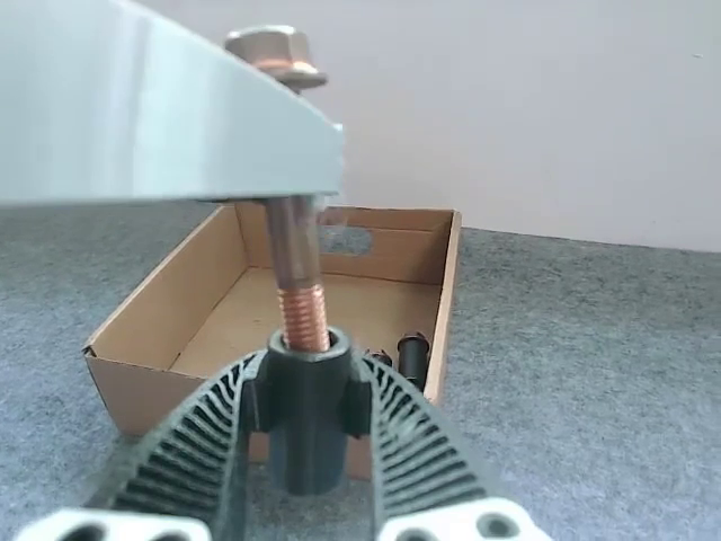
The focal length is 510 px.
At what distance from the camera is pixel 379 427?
0.319ft

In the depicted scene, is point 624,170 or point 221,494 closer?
point 221,494

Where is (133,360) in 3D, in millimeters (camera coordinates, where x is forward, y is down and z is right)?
(301, 53, -139)

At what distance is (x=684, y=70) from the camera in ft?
1.136

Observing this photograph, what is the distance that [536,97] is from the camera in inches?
15.19

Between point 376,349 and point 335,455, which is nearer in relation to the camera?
point 335,455

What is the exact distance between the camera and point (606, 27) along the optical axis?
1.140ft

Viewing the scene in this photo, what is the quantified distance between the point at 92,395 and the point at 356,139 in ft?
0.943

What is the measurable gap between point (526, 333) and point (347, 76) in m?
0.251

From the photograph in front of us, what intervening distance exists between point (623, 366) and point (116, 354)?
30.2 centimetres

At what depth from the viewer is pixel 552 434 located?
0.279 m

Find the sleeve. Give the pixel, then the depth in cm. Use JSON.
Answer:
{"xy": [305, 426], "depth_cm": 10.9}

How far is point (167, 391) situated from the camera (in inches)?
10.31

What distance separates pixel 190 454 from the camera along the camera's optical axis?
0.292 feet

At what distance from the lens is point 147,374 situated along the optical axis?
263 mm

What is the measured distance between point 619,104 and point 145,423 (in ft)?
1.247

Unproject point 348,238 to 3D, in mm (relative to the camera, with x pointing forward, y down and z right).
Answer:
(393, -25, -16)

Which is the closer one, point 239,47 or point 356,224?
point 239,47
